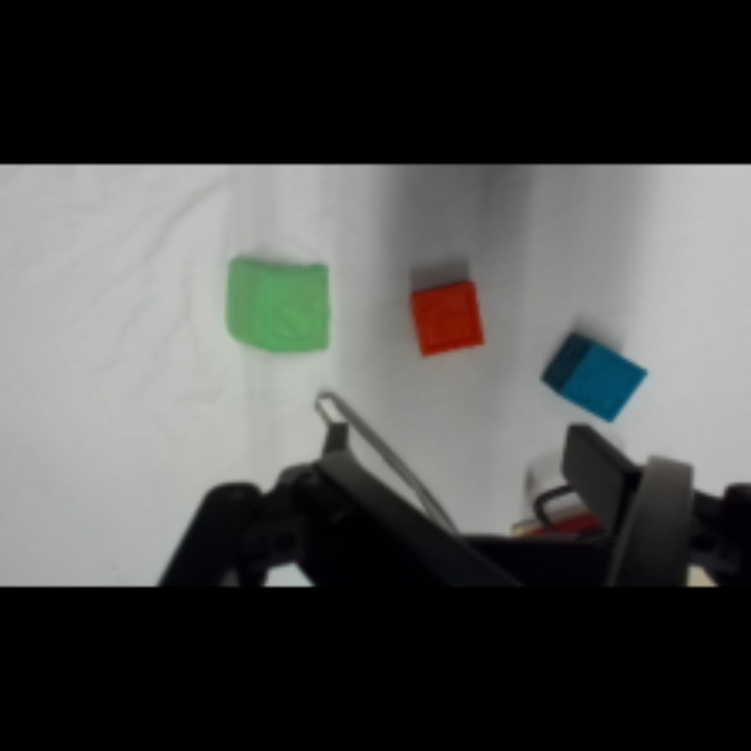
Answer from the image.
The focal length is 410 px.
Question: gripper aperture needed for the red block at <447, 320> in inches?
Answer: Close to 2.2 inches.

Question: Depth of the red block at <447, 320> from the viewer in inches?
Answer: Its depth is about 14.2 inches.

